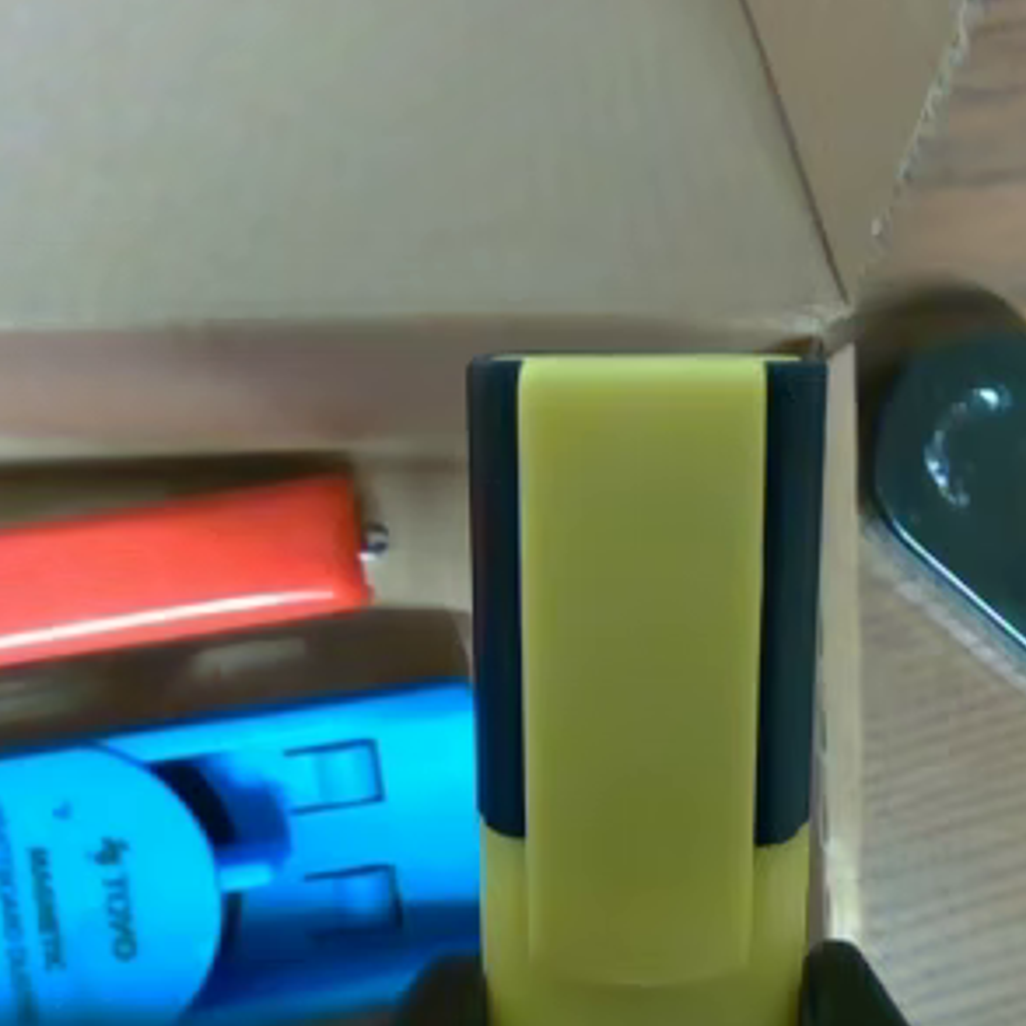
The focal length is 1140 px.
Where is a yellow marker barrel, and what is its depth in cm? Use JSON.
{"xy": [649, 456], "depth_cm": 7.2}
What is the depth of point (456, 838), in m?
0.201
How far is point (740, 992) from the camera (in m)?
0.079
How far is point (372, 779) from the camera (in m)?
0.200
